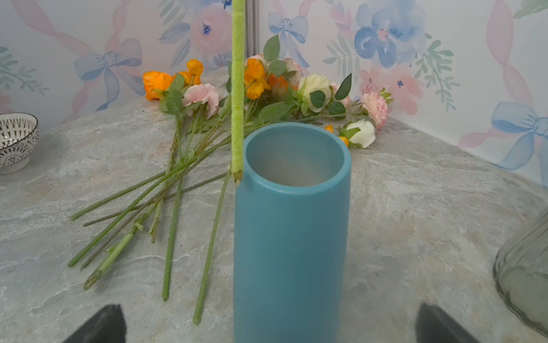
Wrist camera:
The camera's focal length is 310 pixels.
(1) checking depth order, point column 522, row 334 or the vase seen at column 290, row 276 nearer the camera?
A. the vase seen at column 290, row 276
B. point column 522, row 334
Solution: A. the vase seen at column 290, row 276
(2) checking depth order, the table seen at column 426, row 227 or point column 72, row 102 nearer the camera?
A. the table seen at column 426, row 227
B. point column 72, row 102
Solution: A. the table seen at column 426, row 227
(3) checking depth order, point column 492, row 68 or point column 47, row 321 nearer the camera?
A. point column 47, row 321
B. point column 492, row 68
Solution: A. point column 47, row 321
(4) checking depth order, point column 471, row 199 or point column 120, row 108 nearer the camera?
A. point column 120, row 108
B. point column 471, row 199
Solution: B. point column 471, row 199
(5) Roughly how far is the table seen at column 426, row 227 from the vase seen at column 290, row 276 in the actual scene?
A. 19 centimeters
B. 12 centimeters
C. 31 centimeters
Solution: C. 31 centimeters
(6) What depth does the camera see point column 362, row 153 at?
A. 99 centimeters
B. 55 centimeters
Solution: B. 55 centimeters
